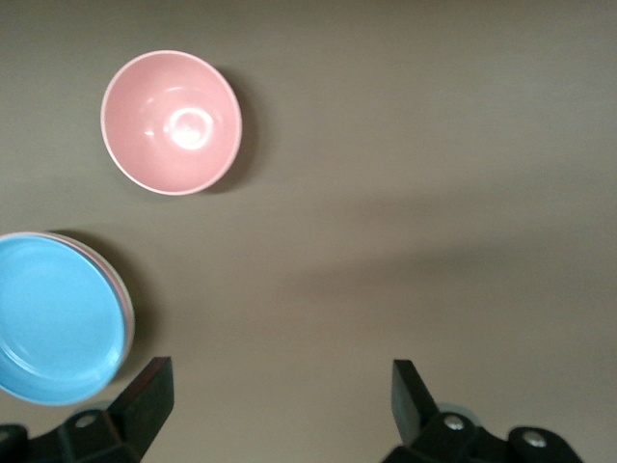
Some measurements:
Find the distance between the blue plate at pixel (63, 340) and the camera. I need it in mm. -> The camera is 438 millimeters from the blue plate at pixel (63, 340).
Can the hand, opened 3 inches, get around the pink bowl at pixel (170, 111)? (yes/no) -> no
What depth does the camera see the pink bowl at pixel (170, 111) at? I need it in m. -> I'd say 0.395 meters.
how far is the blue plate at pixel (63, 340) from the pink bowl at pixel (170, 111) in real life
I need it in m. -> About 0.297 meters apart.
